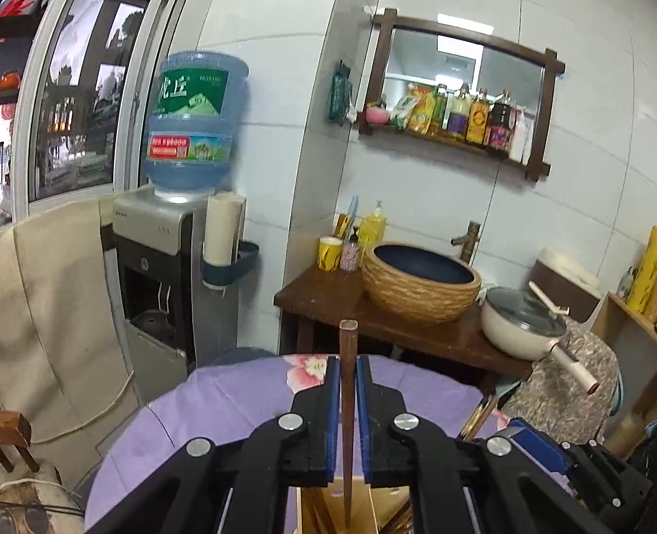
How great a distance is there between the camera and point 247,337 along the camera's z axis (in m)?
1.06

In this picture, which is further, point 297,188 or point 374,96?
point 374,96

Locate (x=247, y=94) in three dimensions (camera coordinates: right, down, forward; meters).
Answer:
(-0.256, -0.533, 0.791)

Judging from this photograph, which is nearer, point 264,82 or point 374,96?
point 264,82

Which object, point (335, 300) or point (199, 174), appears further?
point (335, 300)

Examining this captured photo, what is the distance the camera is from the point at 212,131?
68.1 centimetres

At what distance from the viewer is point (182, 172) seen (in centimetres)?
69.8

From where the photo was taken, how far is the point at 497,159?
0.90 metres

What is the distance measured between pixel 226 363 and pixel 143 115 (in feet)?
2.91

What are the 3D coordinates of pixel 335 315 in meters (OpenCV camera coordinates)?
(0.019, 0.137, 0.834)

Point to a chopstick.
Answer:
(349, 397)

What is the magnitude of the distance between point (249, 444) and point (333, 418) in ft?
0.09

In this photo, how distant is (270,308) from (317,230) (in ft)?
1.08

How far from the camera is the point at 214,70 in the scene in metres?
0.59

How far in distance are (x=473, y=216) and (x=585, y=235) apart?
1.726ft

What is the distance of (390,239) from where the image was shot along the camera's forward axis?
1193mm

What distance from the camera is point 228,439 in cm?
38.9

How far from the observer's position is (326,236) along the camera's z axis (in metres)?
1.20
